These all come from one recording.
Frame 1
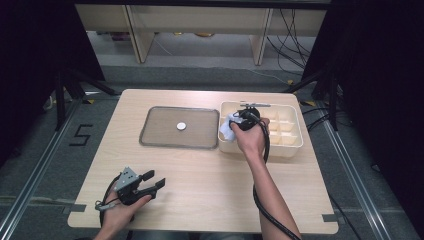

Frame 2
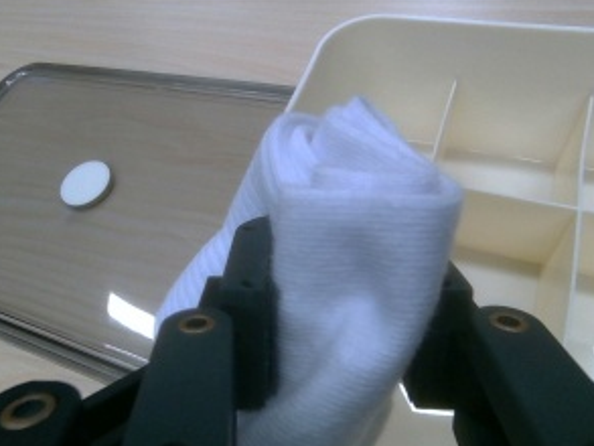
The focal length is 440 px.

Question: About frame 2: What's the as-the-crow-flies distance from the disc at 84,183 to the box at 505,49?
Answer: 25.0 cm

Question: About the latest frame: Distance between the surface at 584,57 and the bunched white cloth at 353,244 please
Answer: 16.7 cm

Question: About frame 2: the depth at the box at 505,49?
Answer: 19.1 cm

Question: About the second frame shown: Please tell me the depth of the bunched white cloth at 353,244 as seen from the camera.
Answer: 7.7 cm

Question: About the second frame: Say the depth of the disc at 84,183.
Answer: 28.2 cm

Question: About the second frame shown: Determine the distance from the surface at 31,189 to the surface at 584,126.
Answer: 32.3 cm

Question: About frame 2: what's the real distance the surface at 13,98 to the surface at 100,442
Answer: 38.3 cm

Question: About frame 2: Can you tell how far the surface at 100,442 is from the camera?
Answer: 6.0 cm

